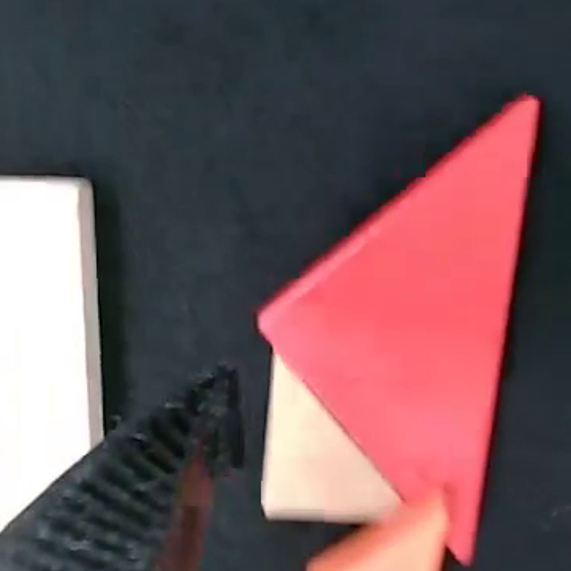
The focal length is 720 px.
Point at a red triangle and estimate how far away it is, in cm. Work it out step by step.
Location: (426, 320)
Endpoints: (277, 296), (503, 330)
Size in the image = √((503 − 277)² + (330 − 296)²) = 229 px
True size ≈ 4.4 cm
Distance from the camera = focal length × true size / size in the image = 720 × 4.4 / 229 = 13.8 cm
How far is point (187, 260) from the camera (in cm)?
14.7
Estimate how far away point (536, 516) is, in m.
0.155
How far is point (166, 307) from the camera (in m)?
0.150
